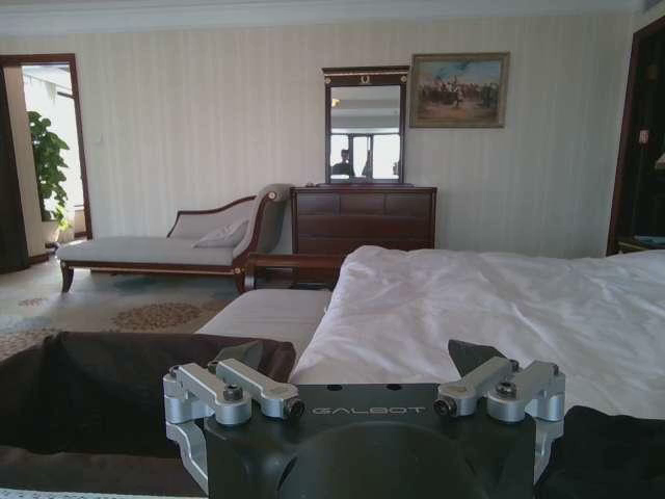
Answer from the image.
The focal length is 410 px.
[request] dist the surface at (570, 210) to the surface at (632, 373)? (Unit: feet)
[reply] Approximately 10.7 feet.
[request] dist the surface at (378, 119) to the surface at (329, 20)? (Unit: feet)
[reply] Approximately 3.0 feet.
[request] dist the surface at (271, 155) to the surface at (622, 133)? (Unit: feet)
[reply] Approximately 9.5 feet.
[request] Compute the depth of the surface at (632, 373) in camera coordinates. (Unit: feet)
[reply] Roughly 2.2 feet.
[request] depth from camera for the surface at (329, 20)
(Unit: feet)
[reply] 11.1 feet.
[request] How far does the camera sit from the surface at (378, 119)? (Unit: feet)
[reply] Around 11.4 feet.
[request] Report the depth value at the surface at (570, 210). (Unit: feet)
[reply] Close to 11.4 feet.
